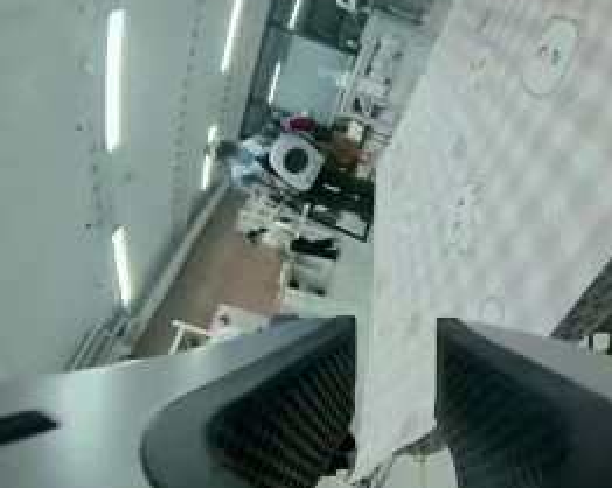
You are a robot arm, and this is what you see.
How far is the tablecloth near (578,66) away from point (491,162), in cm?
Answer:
I get 12.9 cm.
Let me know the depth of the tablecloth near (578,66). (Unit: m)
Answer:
Maybe 0.188 m.
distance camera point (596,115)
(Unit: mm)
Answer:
It's about 168 mm away.
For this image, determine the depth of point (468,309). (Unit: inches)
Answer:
Close to 11.5 in.
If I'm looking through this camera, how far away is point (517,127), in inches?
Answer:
Maybe 10.5 in.
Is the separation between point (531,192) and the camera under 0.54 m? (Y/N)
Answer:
Y
